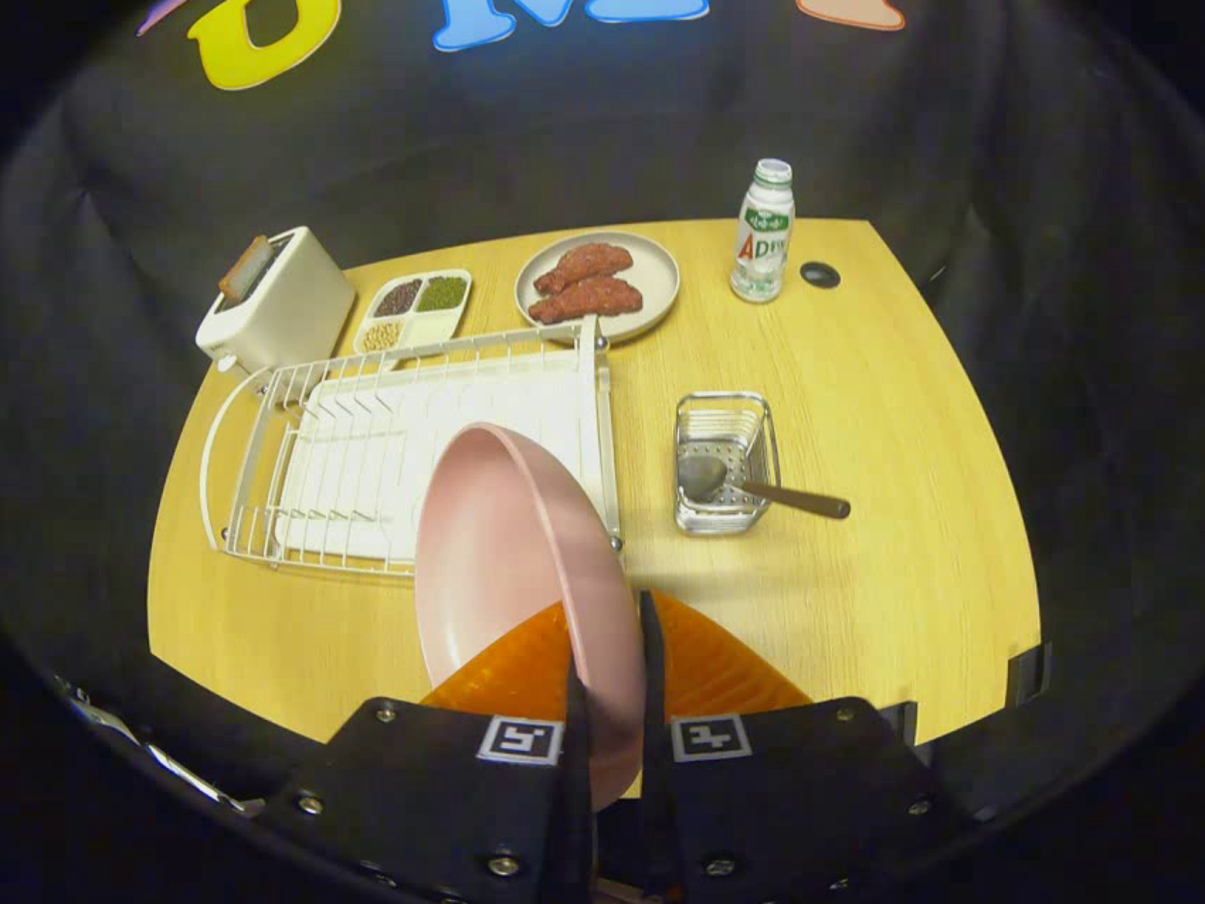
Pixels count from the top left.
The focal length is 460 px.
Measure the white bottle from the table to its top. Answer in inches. 7.9
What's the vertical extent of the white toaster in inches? 7.3
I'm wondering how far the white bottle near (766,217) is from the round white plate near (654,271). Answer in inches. 7.2
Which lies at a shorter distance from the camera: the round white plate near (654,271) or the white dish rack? white dish rack
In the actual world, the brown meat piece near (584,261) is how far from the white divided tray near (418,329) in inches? 9.1
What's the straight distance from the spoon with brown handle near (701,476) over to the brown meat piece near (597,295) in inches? 11.0
